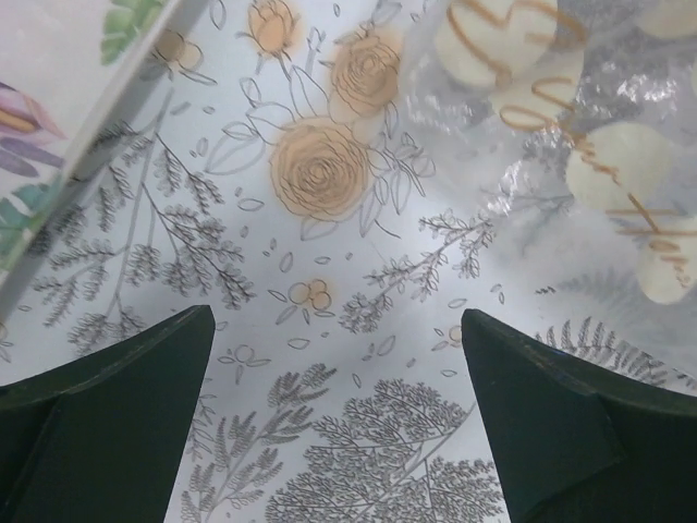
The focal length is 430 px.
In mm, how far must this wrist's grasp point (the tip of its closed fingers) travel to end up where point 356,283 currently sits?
35

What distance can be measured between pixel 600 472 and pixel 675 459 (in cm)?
1.8

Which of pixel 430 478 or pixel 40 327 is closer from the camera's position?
pixel 40 327

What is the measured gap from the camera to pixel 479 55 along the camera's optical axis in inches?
6.44

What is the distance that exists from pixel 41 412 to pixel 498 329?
0.347 ft

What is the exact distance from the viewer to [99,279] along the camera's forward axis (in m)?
0.18

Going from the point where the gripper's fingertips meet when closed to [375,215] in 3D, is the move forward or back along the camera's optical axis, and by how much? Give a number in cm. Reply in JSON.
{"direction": "forward", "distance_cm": 2.6}

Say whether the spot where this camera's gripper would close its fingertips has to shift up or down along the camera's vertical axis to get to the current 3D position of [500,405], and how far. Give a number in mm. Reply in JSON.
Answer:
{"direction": "down", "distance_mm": 20}

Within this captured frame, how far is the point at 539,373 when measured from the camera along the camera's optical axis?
92 millimetres

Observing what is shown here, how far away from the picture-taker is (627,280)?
188 millimetres

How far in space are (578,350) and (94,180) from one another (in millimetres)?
221

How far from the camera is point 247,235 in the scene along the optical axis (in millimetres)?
175

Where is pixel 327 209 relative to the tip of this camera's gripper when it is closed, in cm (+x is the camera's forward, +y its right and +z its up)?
(2.5, -0.4, 4.1)

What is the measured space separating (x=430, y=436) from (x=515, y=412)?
0.348ft

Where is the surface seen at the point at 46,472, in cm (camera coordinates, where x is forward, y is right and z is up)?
(6.7, -4.6, -3.3)

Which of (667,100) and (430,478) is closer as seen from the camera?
(667,100)

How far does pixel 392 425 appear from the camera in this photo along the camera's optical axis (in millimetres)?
199

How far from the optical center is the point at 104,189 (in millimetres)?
168

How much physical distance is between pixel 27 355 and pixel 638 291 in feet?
0.89

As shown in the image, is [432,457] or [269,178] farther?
[432,457]

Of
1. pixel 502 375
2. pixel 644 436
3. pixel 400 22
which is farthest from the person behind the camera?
pixel 400 22

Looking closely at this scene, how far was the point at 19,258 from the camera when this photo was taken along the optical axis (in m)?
0.16

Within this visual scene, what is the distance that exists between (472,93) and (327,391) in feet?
0.46

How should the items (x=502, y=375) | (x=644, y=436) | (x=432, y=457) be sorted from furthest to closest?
(x=432, y=457)
(x=502, y=375)
(x=644, y=436)

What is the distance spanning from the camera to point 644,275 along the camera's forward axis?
18.8 cm

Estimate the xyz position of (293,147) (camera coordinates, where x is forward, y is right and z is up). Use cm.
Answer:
(16.8, -1.8, 4.6)

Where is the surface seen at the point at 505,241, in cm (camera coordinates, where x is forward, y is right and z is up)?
(18.1, 7.1, 1.0)
